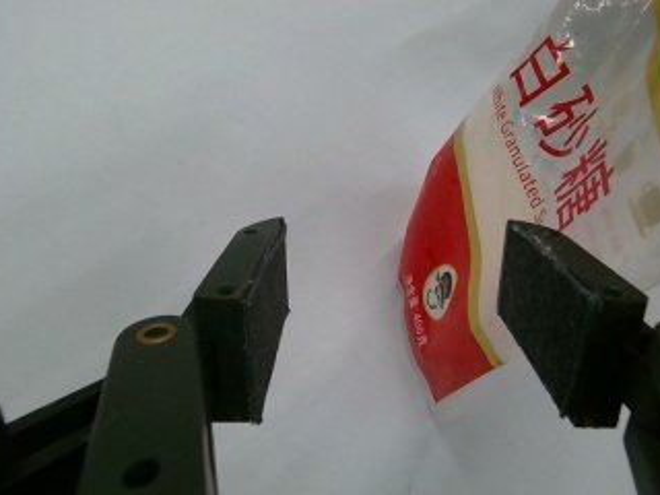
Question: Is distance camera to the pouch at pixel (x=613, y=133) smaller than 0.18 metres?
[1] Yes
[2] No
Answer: 1

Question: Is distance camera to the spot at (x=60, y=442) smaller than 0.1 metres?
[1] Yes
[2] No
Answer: 1

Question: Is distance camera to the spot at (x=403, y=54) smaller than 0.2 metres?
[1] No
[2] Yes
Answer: 1

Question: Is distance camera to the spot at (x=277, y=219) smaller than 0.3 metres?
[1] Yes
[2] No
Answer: 1

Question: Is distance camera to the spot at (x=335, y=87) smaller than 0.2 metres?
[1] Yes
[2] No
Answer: 2

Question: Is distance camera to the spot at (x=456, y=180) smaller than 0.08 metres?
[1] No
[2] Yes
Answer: 1

